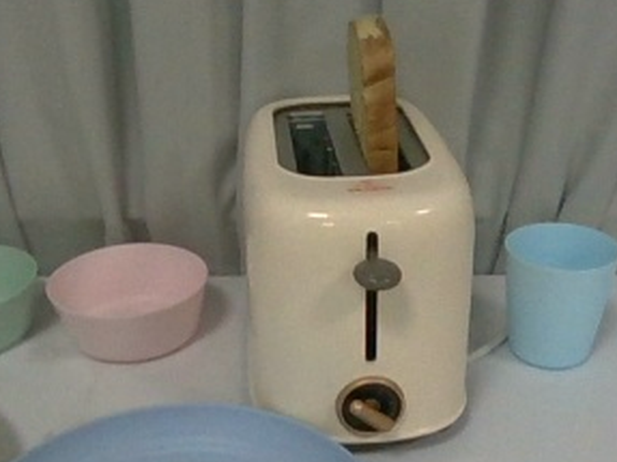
Looking at pixel column 274, row 250 and pixel column 287, row 140, the camera sits closer to pixel column 274, row 250.
Looking at pixel column 607, row 383 and pixel column 13, row 200, the camera sits closer to pixel column 607, row 383.
Looking at pixel column 289, row 329 and pixel column 185, row 26, the camera sits closer to pixel column 289, row 329.
Along the camera's viewing axis, pixel column 377, row 5 is 61.7cm out.
Pixel column 607, row 383 and pixel column 287, row 140 are 27.1cm apart.
